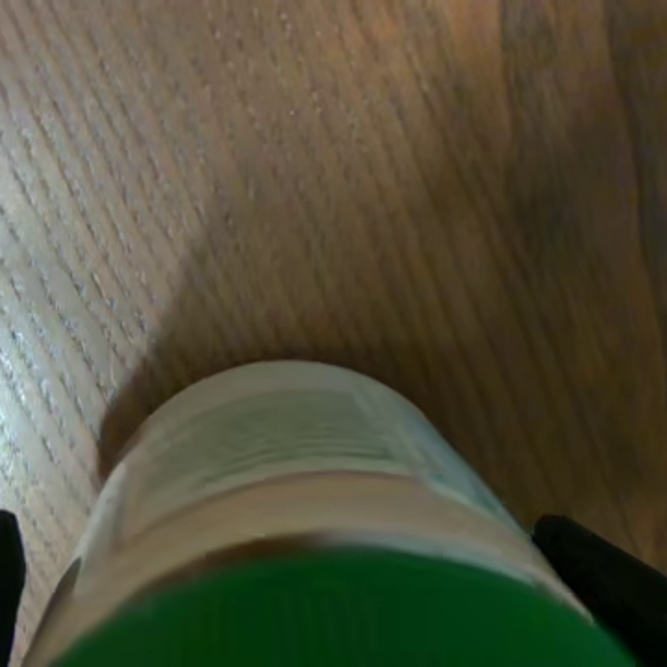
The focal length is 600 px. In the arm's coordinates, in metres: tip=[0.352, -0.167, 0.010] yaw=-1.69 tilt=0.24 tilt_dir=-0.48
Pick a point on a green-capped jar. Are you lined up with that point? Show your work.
Green-capped jar: at (284, 436)
Where the gripper would land: (254, 484)
Gap right in the image ~ 0.002 m
Gap up in the image ~ 0.022 m
Image right, in the arm's axes = (cos(yaw), sin(yaw)) = (cos(-1.69), sin(-1.69)) = (-0.119, -0.993)
Image up, in the arm's axes = (-sin(yaw), cos(yaw)) = (0.993, -0.119)
Move = gap right * image right + gap up * image up = 0.002 * (-0.119, -0.993) + 0.022 * (0.993, -0.119) = (0.022, -0.005) m
Goal = tip + move = (0.352, -0.167) + (0.022, -0.005) = (0.374, -0.172) m
Length of the move = sqrt(0.022**2 + (-0.005)**2) = 0.023 m
Lined up (within 0.02 m)? 0.023 >= 0.02, so no
